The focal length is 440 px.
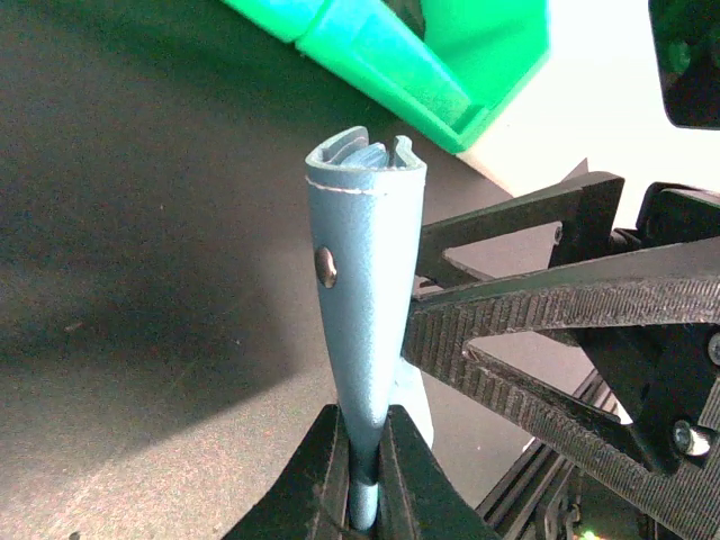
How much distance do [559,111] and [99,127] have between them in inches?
12.41

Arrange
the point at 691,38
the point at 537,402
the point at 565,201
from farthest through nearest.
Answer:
the point at 565,201 > the point at 691,38 > the point at 537,402

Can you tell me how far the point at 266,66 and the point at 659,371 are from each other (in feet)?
0.547

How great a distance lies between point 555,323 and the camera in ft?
0.304

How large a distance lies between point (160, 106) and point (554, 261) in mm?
150

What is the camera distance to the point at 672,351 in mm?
96

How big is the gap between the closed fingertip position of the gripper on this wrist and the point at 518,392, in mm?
36

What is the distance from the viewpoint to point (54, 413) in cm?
11.3

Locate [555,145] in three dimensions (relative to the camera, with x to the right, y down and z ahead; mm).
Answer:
(145, -96, 328)

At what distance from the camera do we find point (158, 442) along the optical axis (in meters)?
0.133

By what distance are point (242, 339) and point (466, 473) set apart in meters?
0.201

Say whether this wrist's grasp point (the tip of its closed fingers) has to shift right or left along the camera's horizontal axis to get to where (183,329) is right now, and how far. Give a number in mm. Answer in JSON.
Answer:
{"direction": "left", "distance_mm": 58}

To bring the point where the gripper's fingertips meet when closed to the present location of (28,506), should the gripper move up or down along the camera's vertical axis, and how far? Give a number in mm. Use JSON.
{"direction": "down", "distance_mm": 24}

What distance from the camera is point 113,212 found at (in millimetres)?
127

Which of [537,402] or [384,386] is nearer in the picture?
[384,386]

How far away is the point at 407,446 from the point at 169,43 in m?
0.145

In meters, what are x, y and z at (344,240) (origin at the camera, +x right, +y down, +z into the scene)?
(-0.002, -0.005, 0.061)

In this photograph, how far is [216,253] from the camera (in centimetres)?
15.3

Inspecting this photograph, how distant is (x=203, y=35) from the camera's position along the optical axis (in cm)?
15.3

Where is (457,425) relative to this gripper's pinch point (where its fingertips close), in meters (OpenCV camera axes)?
(0.061, 0.064, 0.186)

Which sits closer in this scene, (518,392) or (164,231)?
(518,392)

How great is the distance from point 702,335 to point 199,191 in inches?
5.65

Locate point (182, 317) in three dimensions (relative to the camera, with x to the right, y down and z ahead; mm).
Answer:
(-57, 14, 142)

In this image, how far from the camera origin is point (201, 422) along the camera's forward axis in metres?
0.145

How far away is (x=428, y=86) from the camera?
194 mm

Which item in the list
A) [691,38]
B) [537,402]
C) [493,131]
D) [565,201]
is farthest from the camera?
[493,131]

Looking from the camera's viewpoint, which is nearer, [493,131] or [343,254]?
[343,254]
